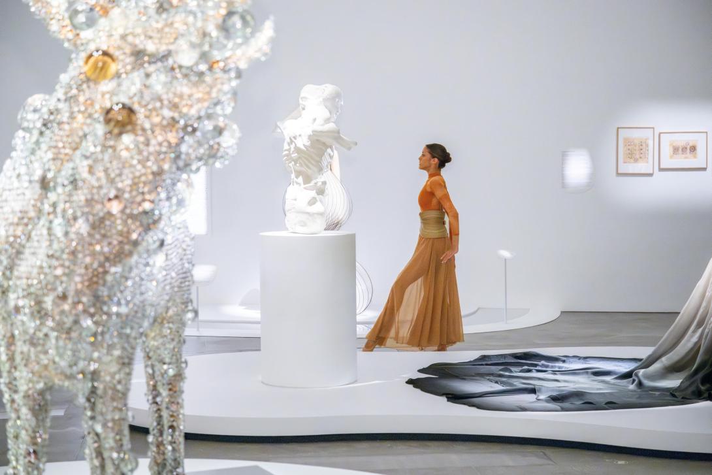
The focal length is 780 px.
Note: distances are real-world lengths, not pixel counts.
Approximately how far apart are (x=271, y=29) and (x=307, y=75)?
818 centimetres

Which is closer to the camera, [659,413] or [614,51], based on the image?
[659,413]

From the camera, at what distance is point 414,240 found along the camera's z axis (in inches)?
371

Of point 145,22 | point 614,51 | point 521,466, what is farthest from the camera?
point 614,51

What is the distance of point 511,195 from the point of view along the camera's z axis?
935 cm

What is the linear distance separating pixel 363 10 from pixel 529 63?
208 cm

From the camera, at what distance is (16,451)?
158 centimetres

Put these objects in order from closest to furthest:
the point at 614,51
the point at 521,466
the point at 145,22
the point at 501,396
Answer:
the point at 145,22
the point at 521,466
the point at 501,396
the point at 614,51

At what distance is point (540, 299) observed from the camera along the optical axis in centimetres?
935

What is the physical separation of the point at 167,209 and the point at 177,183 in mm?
52

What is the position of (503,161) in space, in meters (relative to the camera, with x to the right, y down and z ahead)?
(1.76, -0.91, 9.33)

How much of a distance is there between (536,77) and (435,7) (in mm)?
1471

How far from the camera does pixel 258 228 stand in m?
9.56

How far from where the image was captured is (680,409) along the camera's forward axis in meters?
3.76

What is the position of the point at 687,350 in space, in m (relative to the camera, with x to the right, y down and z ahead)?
(1.86, 0.64, 4.39)

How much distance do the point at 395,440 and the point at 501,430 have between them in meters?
0.51

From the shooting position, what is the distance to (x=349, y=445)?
373 centimetres

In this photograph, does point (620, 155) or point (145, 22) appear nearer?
point (145, 22)

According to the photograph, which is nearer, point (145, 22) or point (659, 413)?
point (145, 22)

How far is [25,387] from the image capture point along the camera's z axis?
4.97 ft

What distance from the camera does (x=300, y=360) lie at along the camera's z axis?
4.36 meters

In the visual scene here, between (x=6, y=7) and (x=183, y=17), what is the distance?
9.17m

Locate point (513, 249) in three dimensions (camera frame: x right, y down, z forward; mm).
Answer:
(1892, 141, 9375)
